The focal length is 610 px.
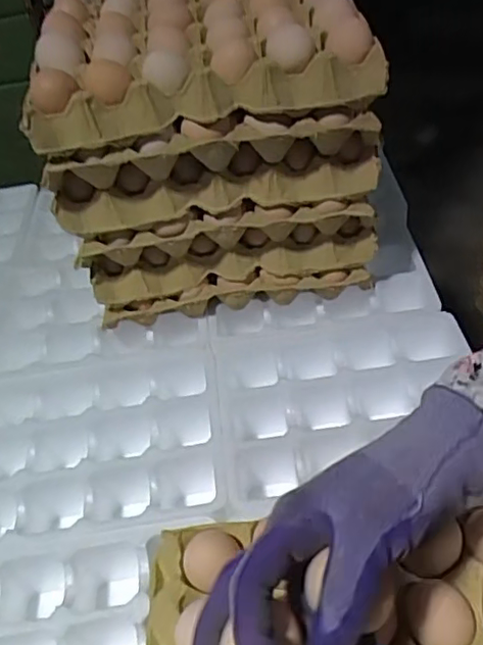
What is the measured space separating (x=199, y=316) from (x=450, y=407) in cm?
39.4

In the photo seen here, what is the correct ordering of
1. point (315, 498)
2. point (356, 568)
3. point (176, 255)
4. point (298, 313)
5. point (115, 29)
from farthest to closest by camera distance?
1. point (298, 313)
2. point (176, 255)
3. point (115, 29)
4. point (315, 498)
5. point (356, 568)

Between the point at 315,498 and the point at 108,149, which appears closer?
the point at 315,498

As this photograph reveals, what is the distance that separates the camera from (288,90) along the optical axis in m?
0.49

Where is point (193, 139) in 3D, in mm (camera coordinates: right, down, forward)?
(-39, -148, 498)

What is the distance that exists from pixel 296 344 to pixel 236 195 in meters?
0.17

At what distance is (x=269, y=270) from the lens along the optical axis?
62.1 centimetres

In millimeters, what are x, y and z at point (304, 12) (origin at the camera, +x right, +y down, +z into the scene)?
(56, -275, 546)

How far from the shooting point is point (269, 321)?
0.67 meters

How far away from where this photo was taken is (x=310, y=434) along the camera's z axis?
53.7cm

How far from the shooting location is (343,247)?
2.025 ft

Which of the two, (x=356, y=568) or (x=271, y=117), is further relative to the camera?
(x=271, y=117)

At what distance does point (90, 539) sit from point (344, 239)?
1.200 ft

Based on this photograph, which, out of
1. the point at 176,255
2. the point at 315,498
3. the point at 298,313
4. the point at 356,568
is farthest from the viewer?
the point at 298,313

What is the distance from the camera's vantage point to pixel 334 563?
0.873ft

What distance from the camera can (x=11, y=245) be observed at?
2.650 ft

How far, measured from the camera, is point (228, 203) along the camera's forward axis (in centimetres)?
55.4

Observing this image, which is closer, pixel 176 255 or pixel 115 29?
pixel 115 29

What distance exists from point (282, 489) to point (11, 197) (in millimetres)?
580

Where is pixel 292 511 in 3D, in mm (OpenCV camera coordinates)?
(25, 91, 292)

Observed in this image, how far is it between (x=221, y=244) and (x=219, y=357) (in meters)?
0.12

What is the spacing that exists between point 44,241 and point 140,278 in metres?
0.26

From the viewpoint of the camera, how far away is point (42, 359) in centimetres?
65.0
